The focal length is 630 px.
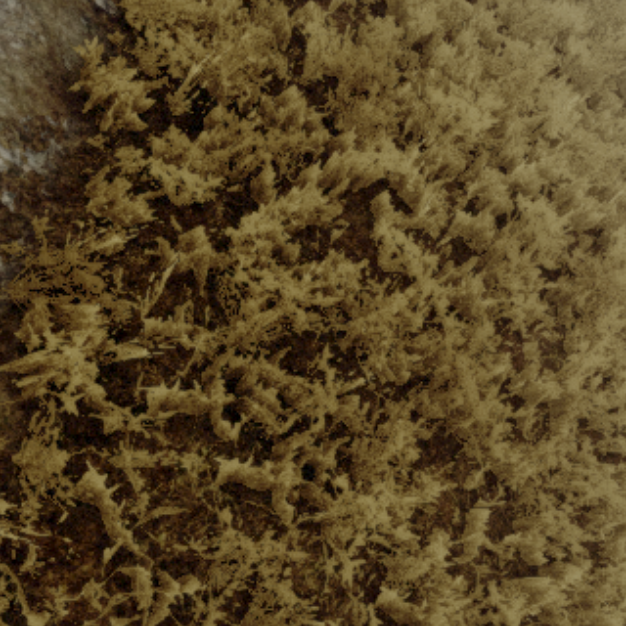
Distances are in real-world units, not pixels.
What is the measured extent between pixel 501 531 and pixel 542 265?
2.24 metres

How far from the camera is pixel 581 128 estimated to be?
568cm

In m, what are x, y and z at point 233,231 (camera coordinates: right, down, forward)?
(-0.47, -0.52, 3.98)

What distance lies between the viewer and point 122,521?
3.19 metres

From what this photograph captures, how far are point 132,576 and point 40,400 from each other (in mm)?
1021

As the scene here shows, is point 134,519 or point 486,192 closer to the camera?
point 134,519

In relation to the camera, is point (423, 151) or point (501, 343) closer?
point (501, 343)

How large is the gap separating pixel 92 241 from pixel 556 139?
14.7 feet

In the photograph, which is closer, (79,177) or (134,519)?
(134,519)

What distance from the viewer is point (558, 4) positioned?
6511mm

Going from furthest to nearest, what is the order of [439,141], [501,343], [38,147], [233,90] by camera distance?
[439,141], [501,343], [233,90], [38,147]

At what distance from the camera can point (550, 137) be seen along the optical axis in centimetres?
563

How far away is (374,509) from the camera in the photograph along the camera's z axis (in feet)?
11.1

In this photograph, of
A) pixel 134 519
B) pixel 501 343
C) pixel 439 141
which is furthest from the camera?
pixel 439 141

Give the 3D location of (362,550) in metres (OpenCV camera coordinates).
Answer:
(0.33, 1.44, 3.90)

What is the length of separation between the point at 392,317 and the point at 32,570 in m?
2.26

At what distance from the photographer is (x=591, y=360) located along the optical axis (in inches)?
172

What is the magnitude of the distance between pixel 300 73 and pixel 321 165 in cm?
89

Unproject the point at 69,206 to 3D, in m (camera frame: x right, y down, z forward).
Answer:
(-1.41, -0.65, 3.92)

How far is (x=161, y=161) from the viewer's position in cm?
393

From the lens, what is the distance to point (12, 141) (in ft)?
12.1

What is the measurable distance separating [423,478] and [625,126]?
16.9 ft

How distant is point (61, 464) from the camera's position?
10.2 feet
